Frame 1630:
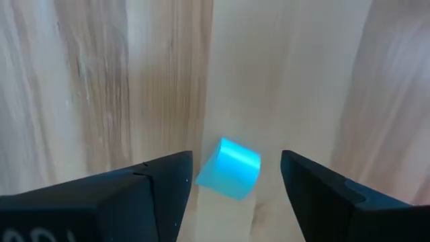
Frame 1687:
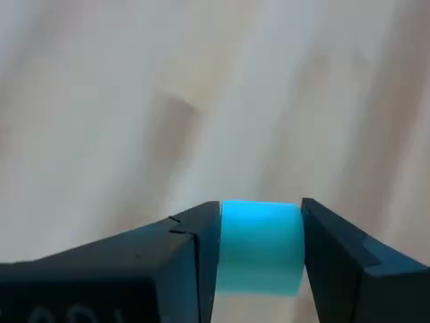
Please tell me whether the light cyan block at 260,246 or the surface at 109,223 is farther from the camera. surface at 109,223
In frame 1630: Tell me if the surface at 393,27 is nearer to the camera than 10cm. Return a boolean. False
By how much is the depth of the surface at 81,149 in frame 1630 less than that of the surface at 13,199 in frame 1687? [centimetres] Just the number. 3.8
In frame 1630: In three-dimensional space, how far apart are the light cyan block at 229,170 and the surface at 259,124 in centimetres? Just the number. 3.7
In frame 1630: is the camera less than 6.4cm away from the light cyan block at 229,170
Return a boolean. False
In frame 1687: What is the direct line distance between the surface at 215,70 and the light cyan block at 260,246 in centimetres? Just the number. 13.0
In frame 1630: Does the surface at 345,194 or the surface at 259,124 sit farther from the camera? surface at 259,124
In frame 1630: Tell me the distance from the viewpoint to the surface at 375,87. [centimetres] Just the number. 14.3
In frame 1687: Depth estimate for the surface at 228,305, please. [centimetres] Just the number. 16.4
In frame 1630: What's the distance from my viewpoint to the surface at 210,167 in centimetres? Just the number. 13.4
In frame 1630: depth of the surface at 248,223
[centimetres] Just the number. 17.2
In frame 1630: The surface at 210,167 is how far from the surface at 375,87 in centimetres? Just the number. 12.1
